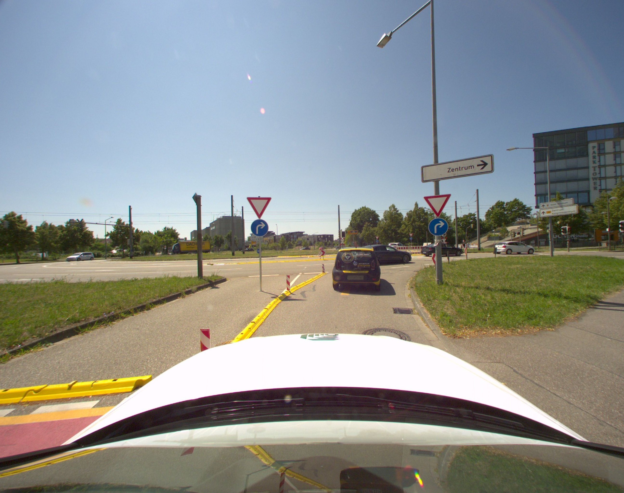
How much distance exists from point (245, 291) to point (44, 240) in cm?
7482

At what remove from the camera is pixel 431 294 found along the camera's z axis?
626 cm

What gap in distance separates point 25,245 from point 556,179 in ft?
393

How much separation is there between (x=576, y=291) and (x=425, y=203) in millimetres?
4696

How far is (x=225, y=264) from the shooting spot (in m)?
19.6

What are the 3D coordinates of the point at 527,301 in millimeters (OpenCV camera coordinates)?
(4973, 1302, 5497)

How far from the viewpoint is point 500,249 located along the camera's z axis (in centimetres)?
2625

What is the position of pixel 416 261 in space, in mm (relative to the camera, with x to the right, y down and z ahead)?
(8414, 1322, 19590)

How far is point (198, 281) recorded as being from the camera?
354 inches

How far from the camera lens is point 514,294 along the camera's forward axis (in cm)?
610

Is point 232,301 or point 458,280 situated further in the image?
point 458,280

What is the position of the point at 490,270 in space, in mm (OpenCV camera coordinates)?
(8085, 1185, 10815)

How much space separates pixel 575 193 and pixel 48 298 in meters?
90.4

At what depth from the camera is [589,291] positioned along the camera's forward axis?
6854 mm

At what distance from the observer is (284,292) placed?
7869 millimetres

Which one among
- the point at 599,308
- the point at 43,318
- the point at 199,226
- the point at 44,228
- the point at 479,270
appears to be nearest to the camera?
the point at 43,318

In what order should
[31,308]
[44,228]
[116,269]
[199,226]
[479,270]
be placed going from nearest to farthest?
[31,308] → [199,226] → [479,270] → [116,269] → [44,228]

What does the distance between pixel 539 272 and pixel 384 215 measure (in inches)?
2412

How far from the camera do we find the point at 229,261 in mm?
23057

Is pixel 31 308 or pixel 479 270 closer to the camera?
pixel 31 308

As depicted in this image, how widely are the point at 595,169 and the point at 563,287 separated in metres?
81.7

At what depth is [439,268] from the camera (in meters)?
12.3

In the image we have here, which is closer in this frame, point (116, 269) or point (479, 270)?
point (479, 270)
